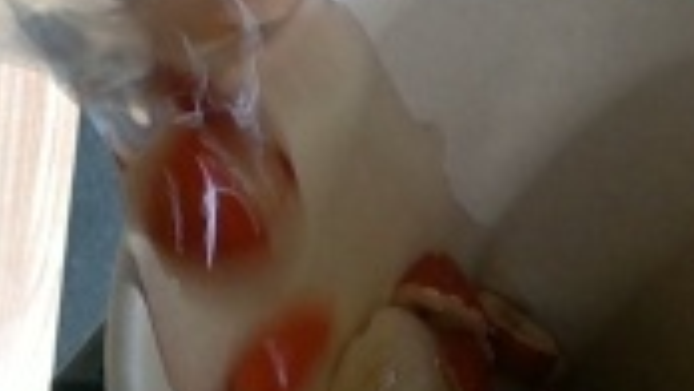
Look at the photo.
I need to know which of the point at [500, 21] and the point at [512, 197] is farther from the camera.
The point at [512, 197]
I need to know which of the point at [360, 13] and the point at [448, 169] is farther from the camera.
The point at [448, 169]
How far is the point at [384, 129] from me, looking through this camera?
4.0 inches
